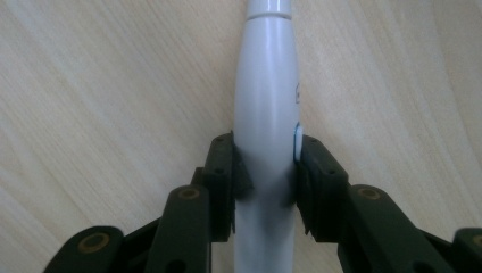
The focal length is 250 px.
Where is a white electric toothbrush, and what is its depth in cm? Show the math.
Pixel: (268, 133)
Opposite edges: (234, 136), (300, 136)
Apparent size = 300 - 234 = 66 px
True size ≈ 2.4 cm
Distance from the camera = focal length · true size / apparent size = 250 · 2.4 / 66 = 9.1 cm
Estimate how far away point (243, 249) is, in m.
0.093
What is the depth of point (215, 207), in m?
0.073
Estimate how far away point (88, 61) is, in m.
0.106
